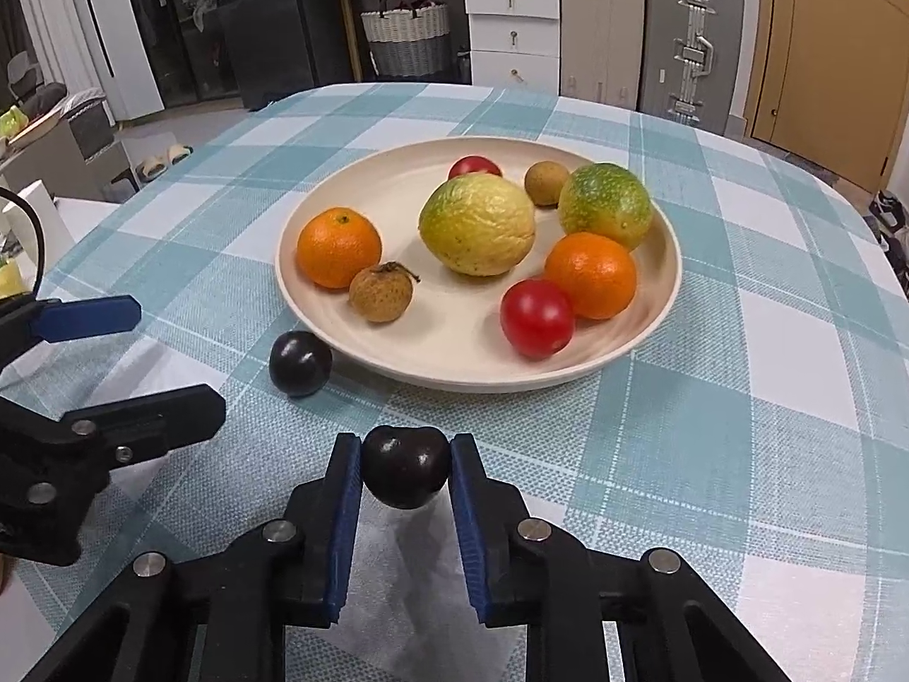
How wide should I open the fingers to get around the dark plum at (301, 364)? 3 cm
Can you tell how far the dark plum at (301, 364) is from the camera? 18 cm
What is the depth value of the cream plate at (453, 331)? 21 cm
